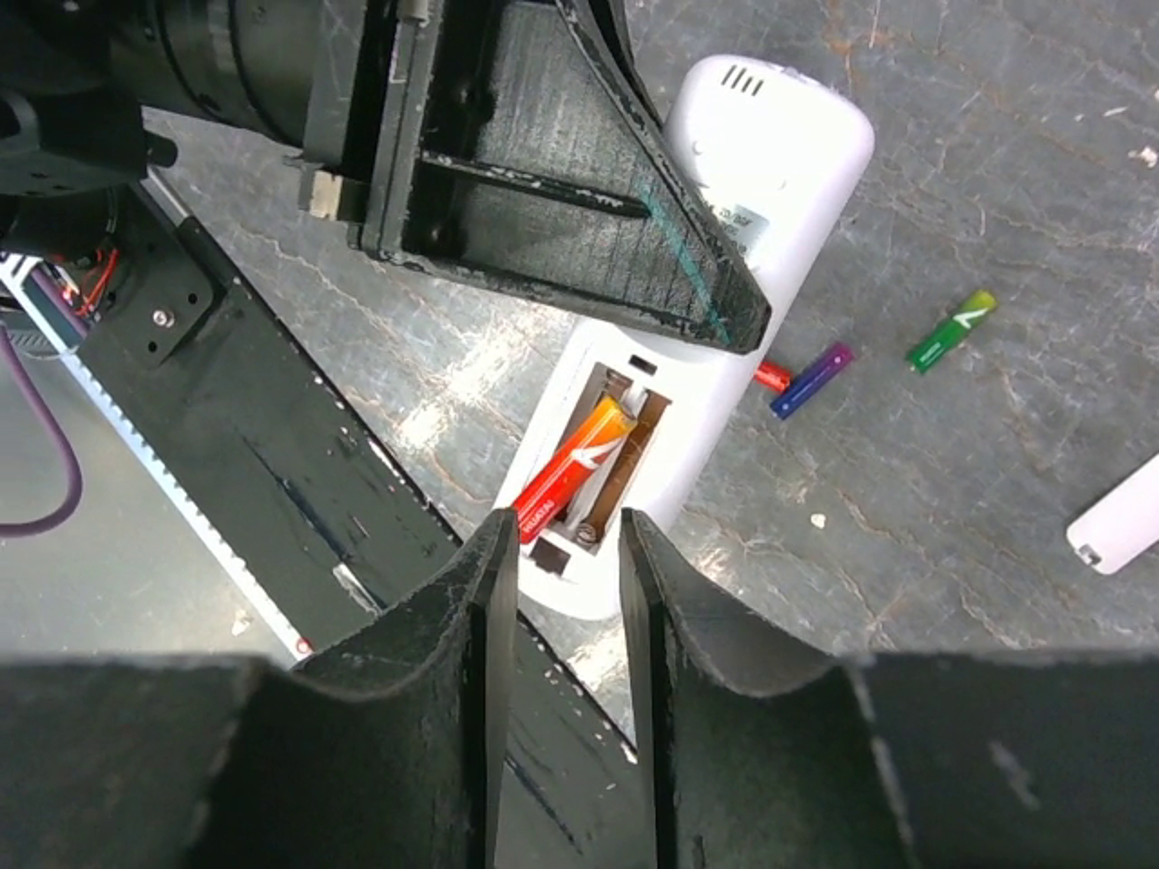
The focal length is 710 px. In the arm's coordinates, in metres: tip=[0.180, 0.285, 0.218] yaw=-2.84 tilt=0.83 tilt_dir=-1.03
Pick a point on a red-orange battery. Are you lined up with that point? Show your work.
Red-orange battery: at (585, 451)
Spot straight below the gripper: (596, 498)
Gap right in the image ≈ -0.001 m
Gap up in the image ≈ 0.013 m
Image right, in the arm's axes = (cos(yaw), sin(yaw)) = (cos(-2.84), sin(-2.84)) = (-0.955, -0.297)
Image up, in the arm's axes = (-sin(yaw), cos(yaw)) = (0.297, -0.955)
Move = gap right × image right + gap up × image up = -0.001 × (-0.955, -0.297) + 0.013 × (0.297, -0.955) = (0.005, -0.012) m
Goal = tip + move = (0.180, 0.285) + (0.005, -0.012) = (0.185, 0.273) m
Distance to move = √(0.005² + (-0.012)²) = 0.013 m
Lined up (within 0.02 m)? 0.013 < 0.02, so yes
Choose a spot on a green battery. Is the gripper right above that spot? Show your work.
Green battery: at (960, 324)
Spot straight below the gripper: (596, 498)
Gap right in the image ≈ 0.125 m
Gap up in the image ≈ 0.052 m
Image right, in the arm's axes = (cos(yaw), sin(yaw)) = (cos(-2.84), sin(-2.84)) = (-0.955, -0.297)
Image up, in the arm's axes = (-sin(yaw), cos(yaw)) = (0.297, -0.955)
Move = gap right × image right + gap up × image up = 0.125 × (-0.955, -0.297) + 0.052 × (0.297, -0.955) = (-0.104, -0.087) m
Goal = tip + move = (0.180, 0.285) + (-0.104, -0.087) = (0.076, 0.198) m
Distance to move = √((-0.104)² + (-0.087)²) = 0.136 m
Lined up (within 0.02 m)? 0.136 ≥ 0.02, so no
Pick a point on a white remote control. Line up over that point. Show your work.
White remote control: at (774, 149)
Spot straight below the gripper: (596, 498)
Gap right in the image ≈ 0.042 m
Gap up in the image ≈ 0.078 m
Image right, in the arm's axes = (cos(yaw), sin(yaw)) = (cos(-2.84), sin(-2.84)) = (-0.955, -0.297)
Image up, in the arm's axes = (-sin(yaw), cos(yaw)) = (0.297, -0.955)
Move = gap right × image right + gap up × image up = 0.042 × (-0.955, -0.297) + 0.078 × (0.297, -0.955) = (-0.017, -0.087) m
Goal = tip + move = (0.180, 0.285) + (-0.017, -0.087) = (0.163, 0.198) m
Distance to move = √((-0.017)² + (-0.087)²) = 0.089 m
Already lined up (within 0.02 m)? 0.089 ≥ 0.02, so no
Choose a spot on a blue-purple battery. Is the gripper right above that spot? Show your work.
Blue-purple battery: at (806, 384)
Spot straight below the gripper: (596, 498)
Gap right in the image ≈ 0.061 m
Gap up in the image ≈ 0.026 m
Image right, in the arm's axes = (cos(yaw), sin(yaw)) = (cos(-2.84), sin(-2.84)) = (-0.955, -0.297)
Image up, in the arm's axes = (-sin(yaw), cos(yaw)) = (0.297, -0.955)
Move = gap right × image right + gap up × image up = 0.061 × (-0.955, -0.297) + 0.026 × (0.297, -0.955) = (-0.051, -0.043) m
Goal = tip + move = (0.180, 0.285) + (-0.051, -0.043) = (0.129, 0.242) m
Distance to move = √((-0.051)² + (-0.043)²) = 0.067 m
Lined up (within 0.02 m)? 0.067 ≥ 0.02, so no
